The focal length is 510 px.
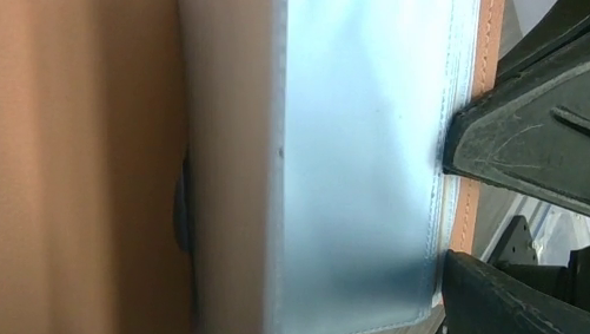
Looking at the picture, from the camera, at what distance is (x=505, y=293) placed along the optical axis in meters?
0.10

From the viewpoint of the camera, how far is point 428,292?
13.7 centimetres

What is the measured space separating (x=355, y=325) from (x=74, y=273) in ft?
0.26

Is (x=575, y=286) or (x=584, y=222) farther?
(x=584, y=222)

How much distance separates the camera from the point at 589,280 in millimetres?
409

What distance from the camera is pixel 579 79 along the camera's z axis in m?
0.14

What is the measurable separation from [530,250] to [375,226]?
49.6 centimetres

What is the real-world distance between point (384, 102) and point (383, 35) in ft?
0.05

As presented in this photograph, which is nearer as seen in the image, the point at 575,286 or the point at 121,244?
the point at 121,244

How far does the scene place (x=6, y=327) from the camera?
0.207ft

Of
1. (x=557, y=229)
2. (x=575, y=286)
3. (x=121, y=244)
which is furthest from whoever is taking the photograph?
(x=557, y=229)

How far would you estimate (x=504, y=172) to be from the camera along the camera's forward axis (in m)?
0.14

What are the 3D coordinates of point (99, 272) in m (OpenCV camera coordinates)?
(-0.031, 0.017, 0.080)

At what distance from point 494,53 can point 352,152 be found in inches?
1.85

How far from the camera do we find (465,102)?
0.414ft

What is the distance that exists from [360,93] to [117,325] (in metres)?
0.07

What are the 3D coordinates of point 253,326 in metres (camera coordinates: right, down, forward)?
(-0.006, 0.025, 0.078)

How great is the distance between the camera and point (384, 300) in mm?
132

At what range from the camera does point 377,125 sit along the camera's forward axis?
0.12 metres

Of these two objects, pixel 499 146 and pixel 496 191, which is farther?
pixel 496 191

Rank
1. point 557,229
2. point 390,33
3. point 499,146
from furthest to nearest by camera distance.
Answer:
point 557,229, point 499,146, point 390,33

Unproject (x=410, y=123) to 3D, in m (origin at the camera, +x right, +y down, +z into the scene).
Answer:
(0.027, -0.010, 0.119)

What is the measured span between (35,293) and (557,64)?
0.428 feet
